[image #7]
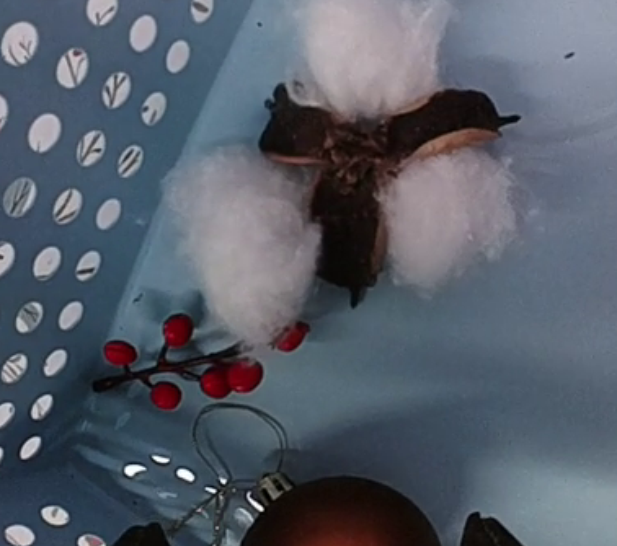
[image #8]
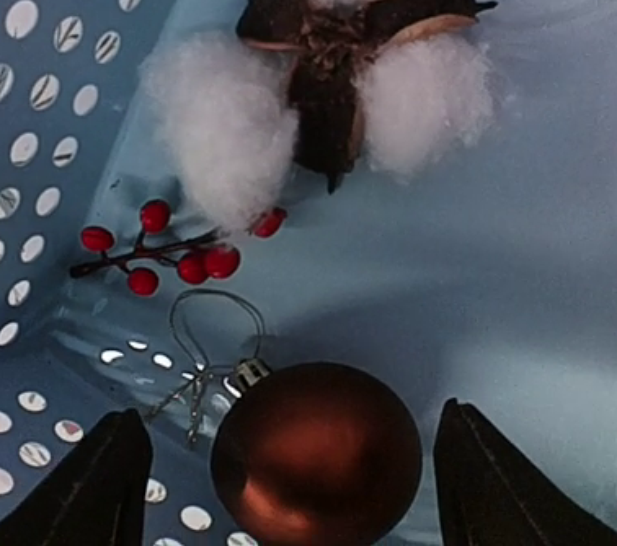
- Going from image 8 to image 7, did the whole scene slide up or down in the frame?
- Down.
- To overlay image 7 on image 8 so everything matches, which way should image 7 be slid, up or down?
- Up.
